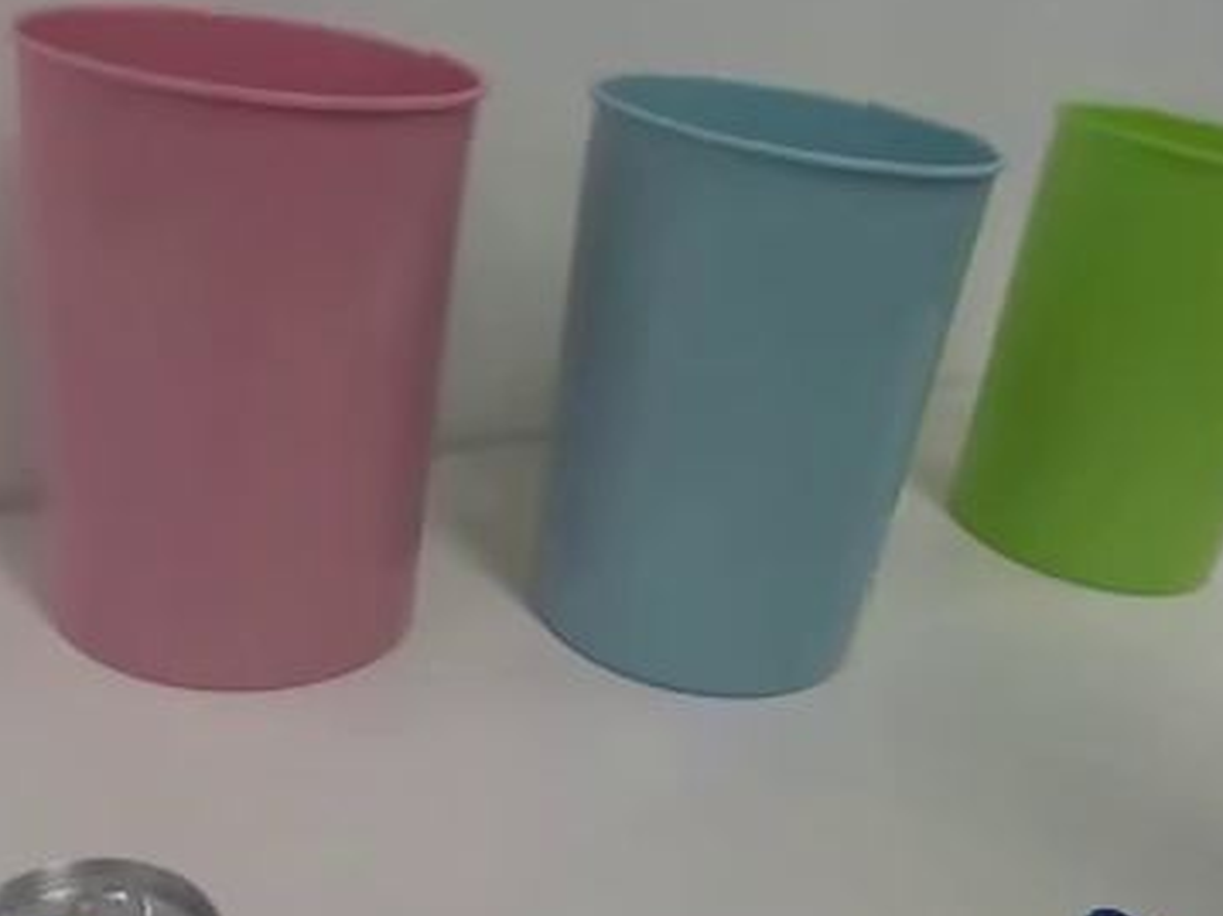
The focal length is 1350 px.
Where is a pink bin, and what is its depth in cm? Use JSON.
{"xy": [237, 292], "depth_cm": 43.9}
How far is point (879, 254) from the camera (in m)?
0.47
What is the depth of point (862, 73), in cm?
74.5
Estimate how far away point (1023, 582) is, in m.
0.71
